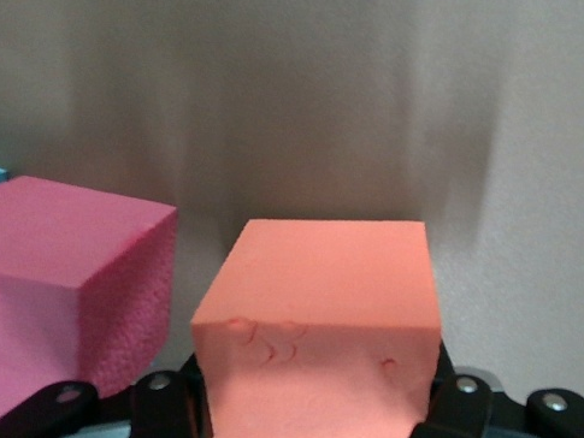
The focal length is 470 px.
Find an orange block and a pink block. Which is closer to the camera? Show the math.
Orange block: pixel (314, 323), depth ~ 10.7 cm
Pink block: pixel (71, 262), depth ~ 12.8 cm
Comparison: 10.7 < 12.8
Closer: orange block
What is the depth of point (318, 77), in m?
0.155
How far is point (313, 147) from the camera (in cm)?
16.2
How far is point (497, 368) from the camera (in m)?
0.184
